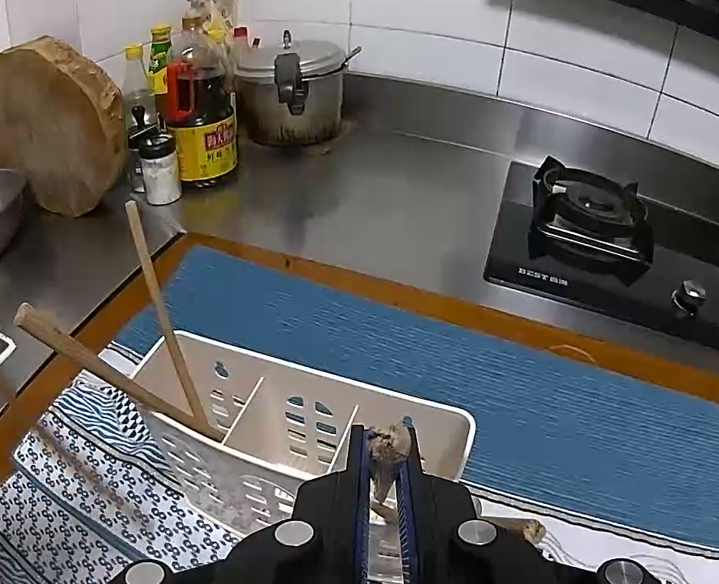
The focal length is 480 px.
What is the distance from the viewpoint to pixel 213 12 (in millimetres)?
894

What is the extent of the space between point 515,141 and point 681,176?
1.193 ft

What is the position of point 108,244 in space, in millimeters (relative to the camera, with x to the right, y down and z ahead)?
(-375, -75, 646)

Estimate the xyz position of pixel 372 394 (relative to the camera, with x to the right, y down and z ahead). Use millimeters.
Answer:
(7, 57, 263)

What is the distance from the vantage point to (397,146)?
940 mm

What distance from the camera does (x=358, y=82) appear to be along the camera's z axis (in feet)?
3.19

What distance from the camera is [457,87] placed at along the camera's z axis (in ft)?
3.02

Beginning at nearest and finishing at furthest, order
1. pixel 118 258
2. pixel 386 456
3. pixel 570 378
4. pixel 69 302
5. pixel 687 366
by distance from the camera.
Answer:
pixel 386 456 < pixel 570 378 < pixel 687 366 < pixel 69 302 < pixel 118 258

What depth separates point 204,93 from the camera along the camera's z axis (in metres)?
0.69

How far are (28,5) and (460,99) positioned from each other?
891mm

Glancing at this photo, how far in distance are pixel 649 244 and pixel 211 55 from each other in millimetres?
753

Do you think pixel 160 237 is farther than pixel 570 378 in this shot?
Yes

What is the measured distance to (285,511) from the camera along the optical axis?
252 mm

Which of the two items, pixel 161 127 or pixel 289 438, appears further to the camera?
pixel 161 127

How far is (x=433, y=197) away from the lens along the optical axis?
78.2 centimetres

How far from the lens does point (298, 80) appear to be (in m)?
0.73

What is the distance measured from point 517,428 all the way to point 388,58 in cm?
82.3
